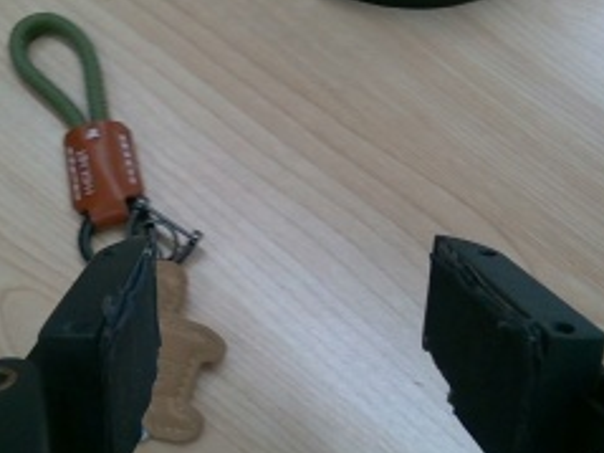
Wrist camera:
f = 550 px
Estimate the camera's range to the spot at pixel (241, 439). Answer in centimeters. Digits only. 17.0
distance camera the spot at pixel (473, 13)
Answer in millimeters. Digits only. 252
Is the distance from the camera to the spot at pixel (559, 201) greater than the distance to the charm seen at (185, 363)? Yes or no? yes
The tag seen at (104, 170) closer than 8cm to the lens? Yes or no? no
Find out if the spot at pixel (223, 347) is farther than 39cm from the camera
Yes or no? no
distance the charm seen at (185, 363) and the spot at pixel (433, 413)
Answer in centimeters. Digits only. 8.1
